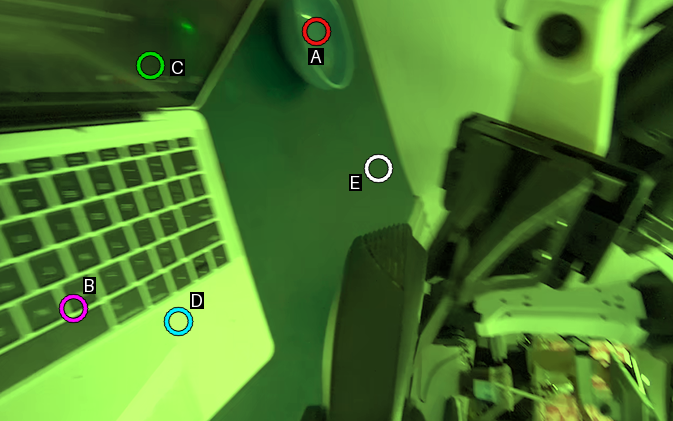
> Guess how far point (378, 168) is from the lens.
61.9 cm
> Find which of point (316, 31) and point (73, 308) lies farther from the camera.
point (316, 31)
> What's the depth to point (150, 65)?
23.9 cm
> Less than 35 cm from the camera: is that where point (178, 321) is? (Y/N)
Y
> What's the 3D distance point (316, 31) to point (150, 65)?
27.9 cm
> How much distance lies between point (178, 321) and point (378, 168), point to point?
42.3 cm
